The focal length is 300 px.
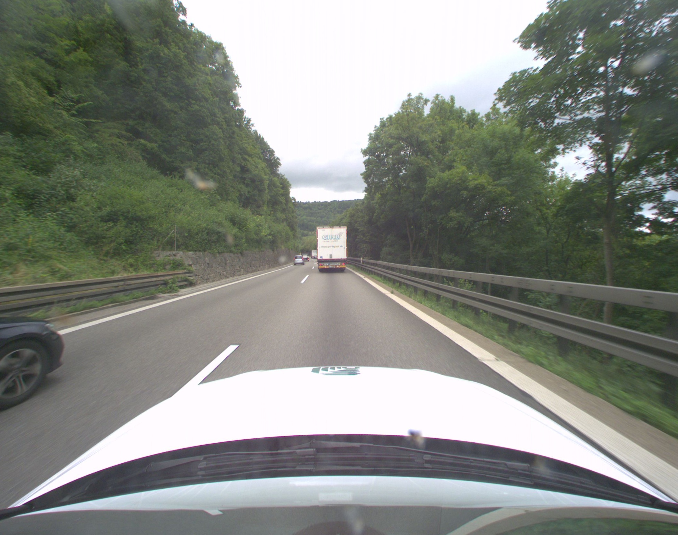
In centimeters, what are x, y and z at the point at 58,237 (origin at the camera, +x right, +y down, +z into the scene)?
(-1004, -106, 1029)

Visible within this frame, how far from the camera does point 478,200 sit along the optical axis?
55.2ft

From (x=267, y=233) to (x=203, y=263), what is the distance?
63.3 feet

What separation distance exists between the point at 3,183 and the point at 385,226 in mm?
36098

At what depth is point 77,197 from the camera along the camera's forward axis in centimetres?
1148

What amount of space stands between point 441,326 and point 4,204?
46.7 feet

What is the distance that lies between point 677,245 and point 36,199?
2310cm

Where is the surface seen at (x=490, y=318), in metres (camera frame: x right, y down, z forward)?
(3.47, 1.15, 6.93)

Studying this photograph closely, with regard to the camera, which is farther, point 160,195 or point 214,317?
point 160,195

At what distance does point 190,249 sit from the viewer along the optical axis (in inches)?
599

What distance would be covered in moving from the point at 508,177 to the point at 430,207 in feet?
20.4

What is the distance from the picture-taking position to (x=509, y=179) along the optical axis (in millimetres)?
15050

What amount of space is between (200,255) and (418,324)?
13.4 meters

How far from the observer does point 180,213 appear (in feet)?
54.6

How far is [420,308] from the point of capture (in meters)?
8.79

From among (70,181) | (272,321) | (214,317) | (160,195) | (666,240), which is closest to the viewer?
(272,321)

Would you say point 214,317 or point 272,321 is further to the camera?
point 214,317

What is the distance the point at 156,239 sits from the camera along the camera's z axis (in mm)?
13749

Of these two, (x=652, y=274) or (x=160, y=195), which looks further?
(x=160, y=195)

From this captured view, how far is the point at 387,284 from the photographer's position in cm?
1581

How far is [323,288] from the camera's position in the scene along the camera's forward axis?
13714 millimetres

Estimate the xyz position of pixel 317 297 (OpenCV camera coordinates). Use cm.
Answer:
(-81, 108, 1102)

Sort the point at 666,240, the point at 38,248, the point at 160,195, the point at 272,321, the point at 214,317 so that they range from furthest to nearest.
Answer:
1. the point at 160,195
2. the point at 666,240
3. the point at 38,248
4. the point at 214,317
5. the point at 272,321
